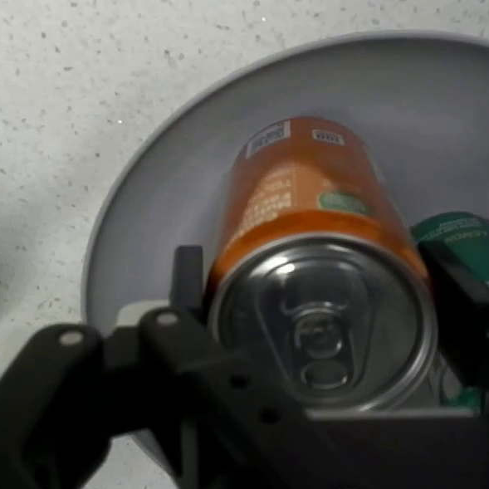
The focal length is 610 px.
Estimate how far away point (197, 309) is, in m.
0.133
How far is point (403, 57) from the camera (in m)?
0.233
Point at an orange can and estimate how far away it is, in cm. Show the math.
Location: (321, 305)
Endpoints: (210, 271), (418, 256)
Size in the image = √((418 − 210)² + (271 − 256)²) = 209 px
Actual size ≈ 5.0 cm
Distance from the camera = focal length × actual size ÷ size in the image = 610 × 5.0 ÷ 209 = 14.6 cm
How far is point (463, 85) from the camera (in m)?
0.234
